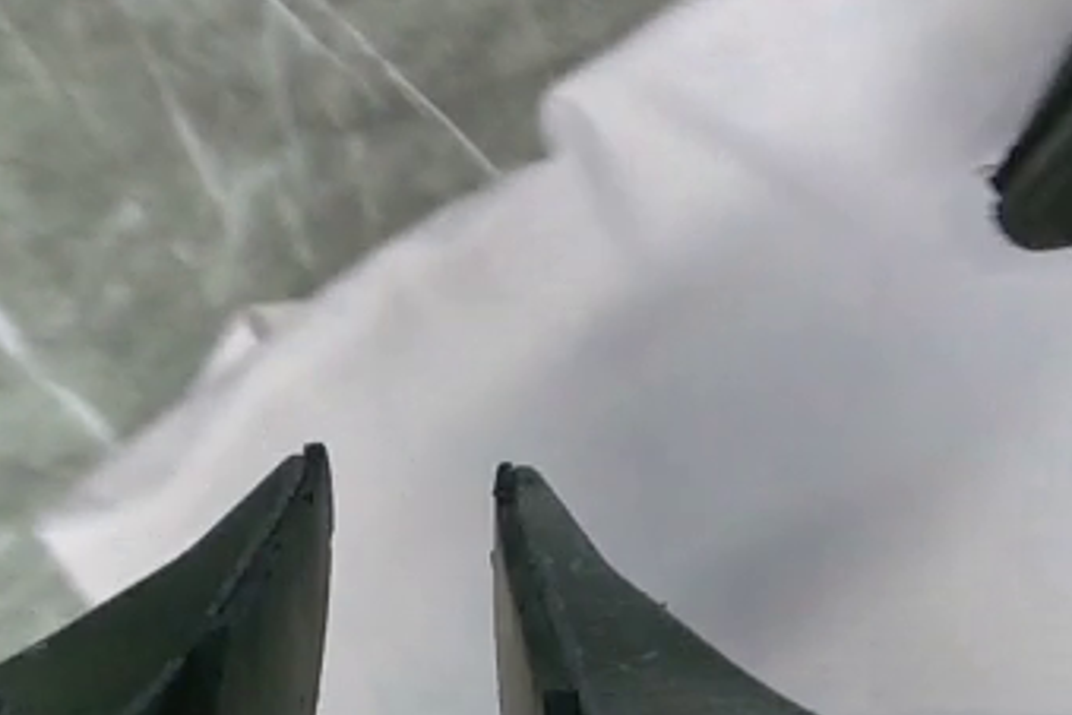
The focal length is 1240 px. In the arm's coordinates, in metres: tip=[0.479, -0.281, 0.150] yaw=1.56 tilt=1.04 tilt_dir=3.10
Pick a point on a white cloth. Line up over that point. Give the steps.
White cloth: pixel (877, 400)
Going straight down, the gripper lands at: (407, 512)
Gap right in the image ≈ 0.101 m
Gap up in the image ≈ 0.025 m
Image right, in the arm's axes = (cos(yaw), sin(yaw)) = (cos(1.56), sin(1.56)) = (0.011, 1.000)
Image up, in the arm's axes = (-sin(yaw), cos(yaw)) = (-1.000, 0.011)
Move = gap right × image right + gap up × image up = 0.101 × (0.011, 1.000) + 0.025 × (-1.000, 0.011) = (-0.024, 0.101) m
Target = tip + move = (0.479, -0.281) + (-0.024, 0.101) = (0.455, -0.180) m
Distance to move = √((-0.024)² + 0.101²) = 0.104 m
Lined up to begin with (within 0.02 m)? 0.104 ≥ 0.02, so no
